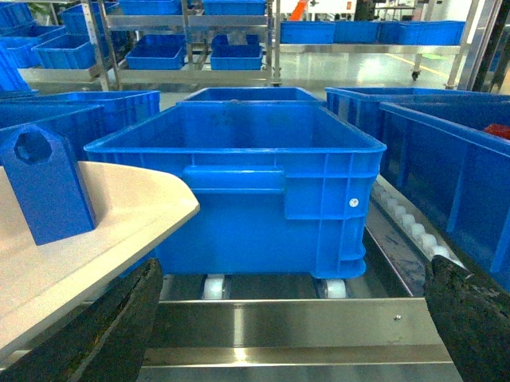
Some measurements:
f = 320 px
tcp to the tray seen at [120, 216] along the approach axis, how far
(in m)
0.178
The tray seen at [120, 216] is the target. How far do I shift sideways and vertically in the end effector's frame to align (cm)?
14.7 to the left and 10.0 down
